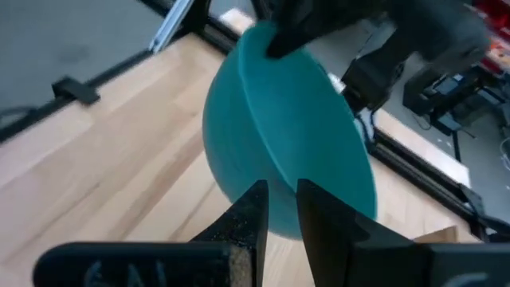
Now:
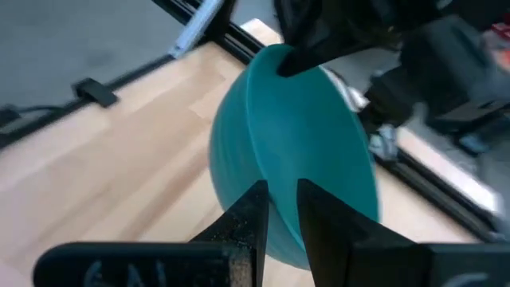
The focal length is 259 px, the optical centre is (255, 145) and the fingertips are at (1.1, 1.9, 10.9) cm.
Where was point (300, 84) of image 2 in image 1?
[288, 68]
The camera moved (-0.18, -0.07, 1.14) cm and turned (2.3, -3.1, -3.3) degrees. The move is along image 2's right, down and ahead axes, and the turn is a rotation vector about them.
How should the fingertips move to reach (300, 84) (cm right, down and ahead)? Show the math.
Match in image 1: (288, 68)
Lens distortion: small
Corrected for the turn = (288, 68) rotated by (-2.3, 3.1, 3.3) degrees = (306, 81)
Disparity in x = 306 - 300 = 6 px, too small to triangulate
Estimated depth ≈ 21.3 cm
Right of the camera = (x - centre x) × depth / focal length = (300 - 255) × 21.3 / 259 = 3.7 cm
Down from the camera = (y - centre y) × depth / focal length = (84 - 145) × 21.3 / 259 = -5.0 cm
Offset = (right, down, depth) - fingertips = (3.7, -5.0, 21.3) - (1.1, 1.9, 10.9) = (2.6, -6.9, 10.4) cm
Between the fingers? no
